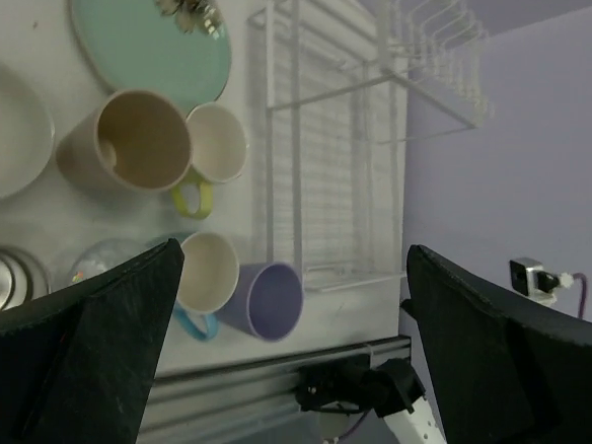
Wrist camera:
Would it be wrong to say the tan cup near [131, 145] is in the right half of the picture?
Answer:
yes
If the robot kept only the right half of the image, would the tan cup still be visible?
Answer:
no
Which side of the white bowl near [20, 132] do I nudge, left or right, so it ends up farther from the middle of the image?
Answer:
right
